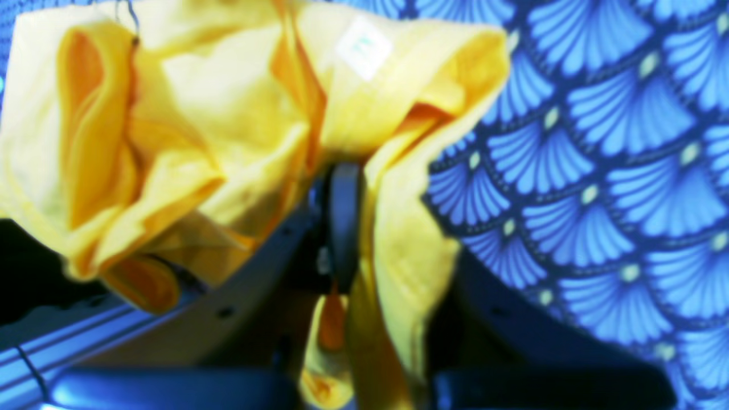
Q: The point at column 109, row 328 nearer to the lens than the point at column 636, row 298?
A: No.
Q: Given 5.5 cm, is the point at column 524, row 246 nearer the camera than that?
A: No.
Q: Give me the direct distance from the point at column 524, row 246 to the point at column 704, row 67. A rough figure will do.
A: My estimate is 8 cm.
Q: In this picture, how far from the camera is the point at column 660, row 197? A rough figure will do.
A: The camera is 10 cm from the point at column 660, row 197.
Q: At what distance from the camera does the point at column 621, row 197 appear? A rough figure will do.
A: The camera is 11 cm from the point at column 621, row 197.
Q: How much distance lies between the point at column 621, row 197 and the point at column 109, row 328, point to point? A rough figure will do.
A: It's about 40 cm.
